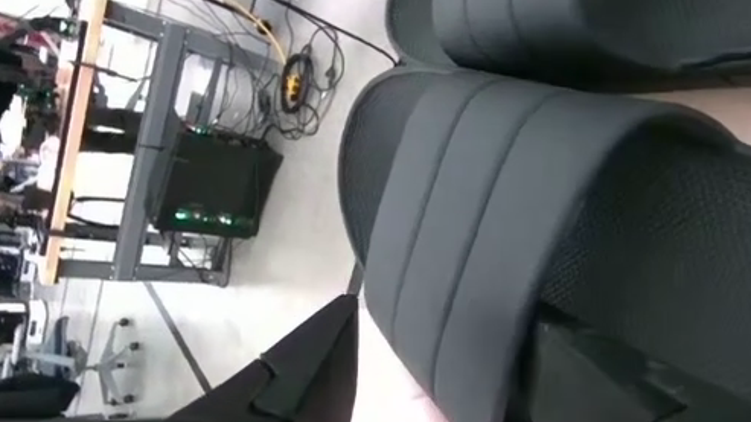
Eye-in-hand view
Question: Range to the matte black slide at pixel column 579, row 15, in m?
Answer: approx. 0.11 m

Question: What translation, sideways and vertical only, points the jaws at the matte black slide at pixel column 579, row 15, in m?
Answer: 0.03 m right, 0.06 m up

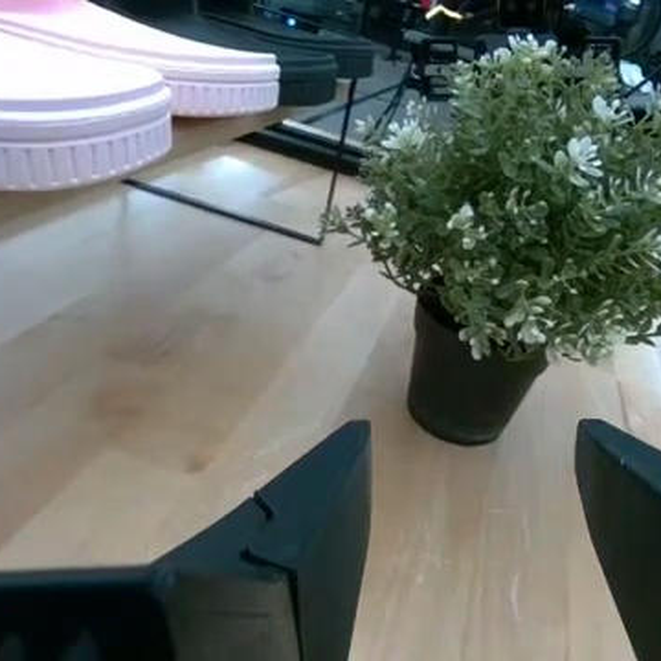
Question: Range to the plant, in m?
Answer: approx. 0.28 m

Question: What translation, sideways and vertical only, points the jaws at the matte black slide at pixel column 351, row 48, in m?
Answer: 0.06 m left, 0.11 m up

